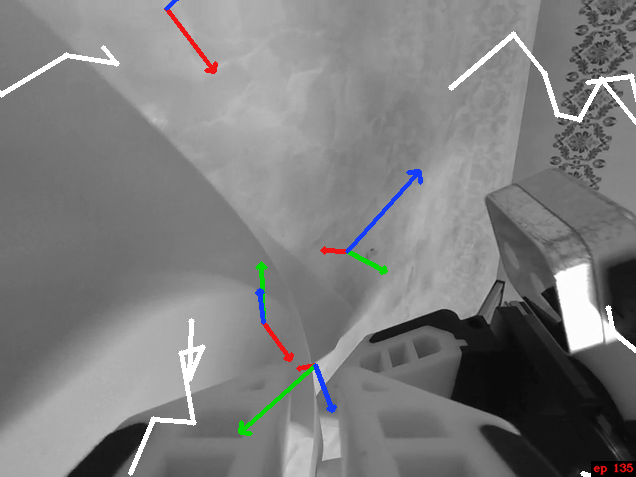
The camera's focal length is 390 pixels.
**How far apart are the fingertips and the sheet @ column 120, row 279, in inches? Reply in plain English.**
That's about 2.1 in.

